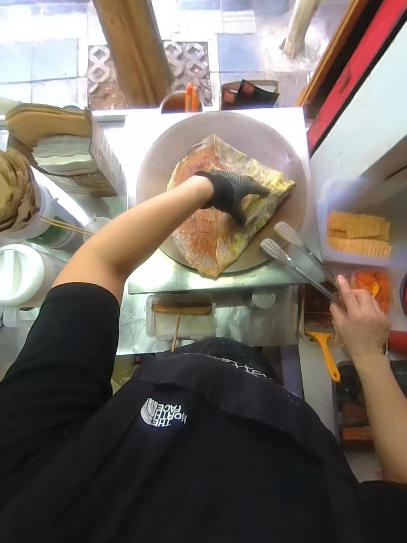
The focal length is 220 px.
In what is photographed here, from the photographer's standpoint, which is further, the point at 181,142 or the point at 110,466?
the point at 181,142

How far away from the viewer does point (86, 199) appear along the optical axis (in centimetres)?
79.9

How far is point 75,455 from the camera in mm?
144

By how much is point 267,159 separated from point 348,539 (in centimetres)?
61.2

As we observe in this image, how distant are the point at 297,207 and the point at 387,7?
497 millimetres

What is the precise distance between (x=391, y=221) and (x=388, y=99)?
0.338m

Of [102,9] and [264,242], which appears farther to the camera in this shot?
[102,9]

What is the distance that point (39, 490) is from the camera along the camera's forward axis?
12.6cm

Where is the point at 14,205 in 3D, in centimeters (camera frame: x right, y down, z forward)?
(-40.5, -14.0, 48.6)

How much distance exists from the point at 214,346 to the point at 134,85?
229.7cm

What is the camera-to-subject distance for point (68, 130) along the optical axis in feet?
1.939

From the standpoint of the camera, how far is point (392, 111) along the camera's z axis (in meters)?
0.482

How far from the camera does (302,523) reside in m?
0.163

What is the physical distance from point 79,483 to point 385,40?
91.7cm

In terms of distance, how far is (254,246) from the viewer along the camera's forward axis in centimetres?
49.2

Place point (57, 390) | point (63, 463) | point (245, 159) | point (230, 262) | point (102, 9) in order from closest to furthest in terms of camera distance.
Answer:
point (63, 463) < point (57, 390) < point (230, 262) < point (245, 159) < point (102, 9)

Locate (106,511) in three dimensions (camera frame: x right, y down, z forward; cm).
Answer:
(-6.3, 15.7, 13.5)

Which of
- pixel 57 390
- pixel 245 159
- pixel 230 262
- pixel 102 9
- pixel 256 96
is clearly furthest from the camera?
pixel 102 9

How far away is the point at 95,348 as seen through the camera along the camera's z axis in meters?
0.229

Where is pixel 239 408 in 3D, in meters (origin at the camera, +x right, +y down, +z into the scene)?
(0.042, 0.159, 0.241)

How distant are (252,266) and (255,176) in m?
0.197

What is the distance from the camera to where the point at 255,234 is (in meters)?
0.484

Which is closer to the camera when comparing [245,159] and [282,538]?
[282,538]
